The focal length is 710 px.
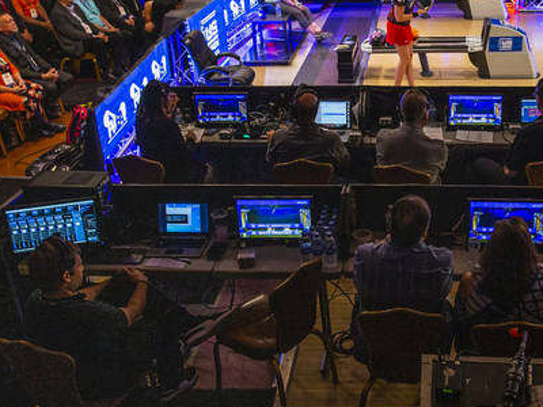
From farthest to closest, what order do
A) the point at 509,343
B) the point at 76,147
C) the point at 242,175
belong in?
the point at 242,175
the point at 76,147
the point at 509,343

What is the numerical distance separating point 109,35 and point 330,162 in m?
6.03

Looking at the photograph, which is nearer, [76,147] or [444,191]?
[444,191]

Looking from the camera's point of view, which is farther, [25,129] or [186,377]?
[25,129]

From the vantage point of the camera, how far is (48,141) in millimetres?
8670

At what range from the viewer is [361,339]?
399 cm

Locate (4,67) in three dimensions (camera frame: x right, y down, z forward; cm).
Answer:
(-277, -149, 822)

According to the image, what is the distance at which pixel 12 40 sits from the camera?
908 cm

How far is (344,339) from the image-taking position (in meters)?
4.49

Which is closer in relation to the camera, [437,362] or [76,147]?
[437,362]

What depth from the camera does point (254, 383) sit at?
4565 millimetres

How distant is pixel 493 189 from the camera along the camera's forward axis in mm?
4446

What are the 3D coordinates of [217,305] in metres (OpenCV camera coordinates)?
(-0.32, 0.66, 4.87)

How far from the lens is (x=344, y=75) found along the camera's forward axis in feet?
30.6

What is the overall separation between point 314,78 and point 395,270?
22.9 ft

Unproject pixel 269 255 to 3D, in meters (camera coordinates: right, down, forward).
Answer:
(0.01, 0.33, 4.76)

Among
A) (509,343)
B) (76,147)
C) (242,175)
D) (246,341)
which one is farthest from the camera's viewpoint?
(242,175)

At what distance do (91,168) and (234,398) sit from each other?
236 centimetres

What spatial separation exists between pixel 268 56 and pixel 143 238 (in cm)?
731

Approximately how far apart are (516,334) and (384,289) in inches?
28.8

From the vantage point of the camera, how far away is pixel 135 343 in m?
3.87

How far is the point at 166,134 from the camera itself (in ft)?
19.8

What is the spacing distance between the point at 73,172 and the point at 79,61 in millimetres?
5584
